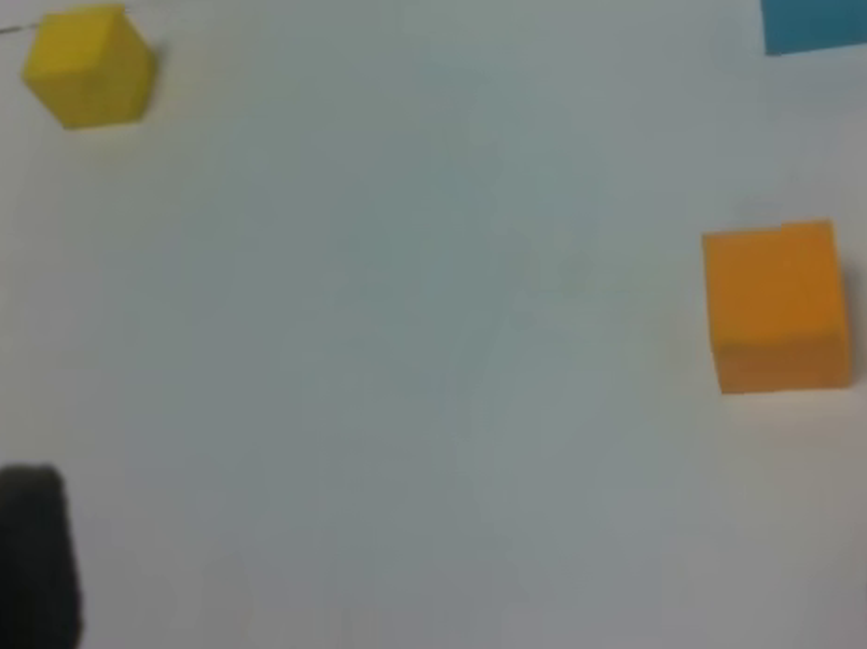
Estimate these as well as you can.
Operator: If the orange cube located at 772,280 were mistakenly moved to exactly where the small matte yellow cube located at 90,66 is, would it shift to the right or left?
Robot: Left
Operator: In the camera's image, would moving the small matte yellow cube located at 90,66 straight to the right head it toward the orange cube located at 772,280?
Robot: Yes
